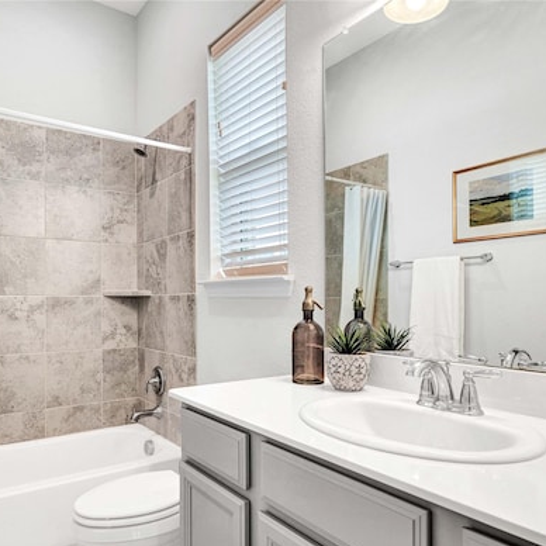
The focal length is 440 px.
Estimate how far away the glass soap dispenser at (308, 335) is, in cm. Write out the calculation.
Edge pixels: (308, 286), (307, 384)
Actual span ≈ 31.6 cm
Span in the image = √((308 - 307)² + (384 - 286)²) = 98 px
Depth = focal length · actual span / span in the image = 440 · 31.6 / 98 = 141.9 cm
